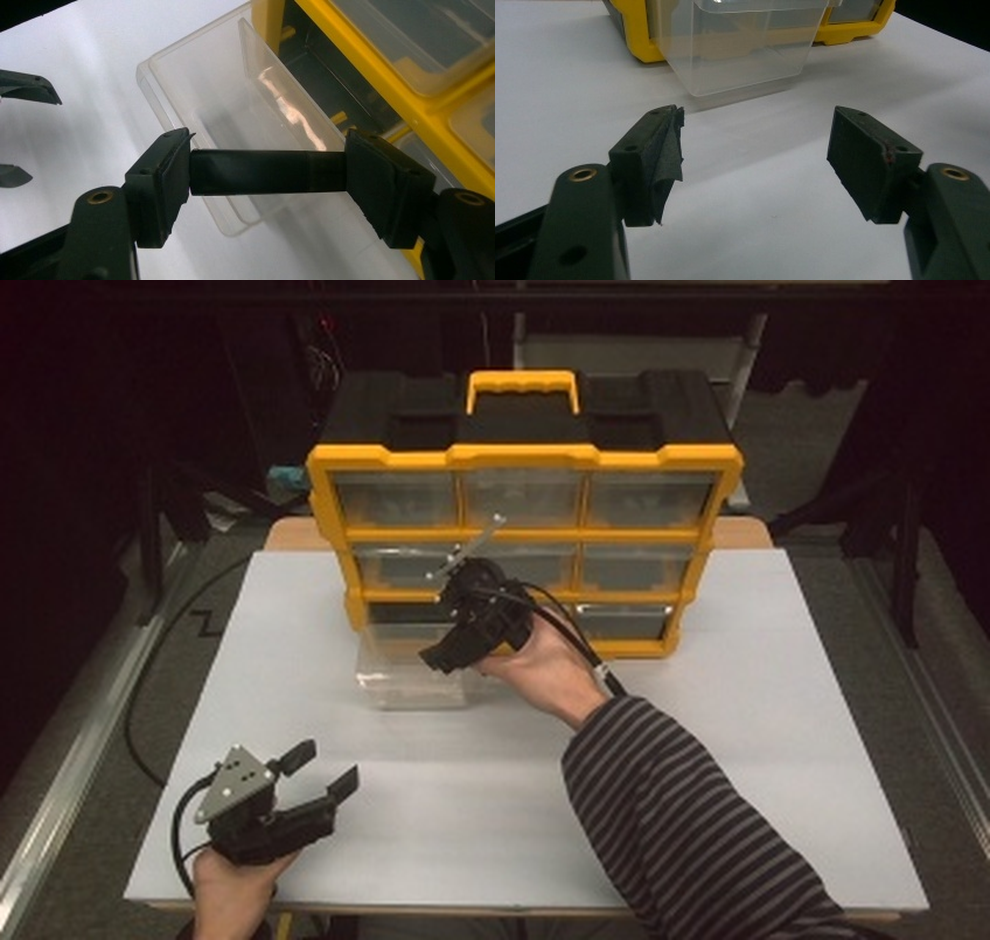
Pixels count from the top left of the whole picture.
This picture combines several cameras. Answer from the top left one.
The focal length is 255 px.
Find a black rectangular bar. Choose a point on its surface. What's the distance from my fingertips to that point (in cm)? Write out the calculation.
Where the fingertips would meet: at (267, 154), depth ~ 11.2 cm
Black rectangular bar: at (265, 172), depth ~ 9.1 cm
Forward = object depth - fingertip depth = 9.1 - 11.2 = -2.1 cm
Right of the fingertips ~ -0.2 cm
Down from the fingertips ~ 0.5 cm
Total distance = sqrt(forward**2 + right**2 + down**2) = sqrt((-2.1)**2 + (-0.2)**2 + 0.5**2) = 2.2 cm
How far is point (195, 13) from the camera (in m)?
0.30
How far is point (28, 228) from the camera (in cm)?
22.1
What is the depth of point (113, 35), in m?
0.29
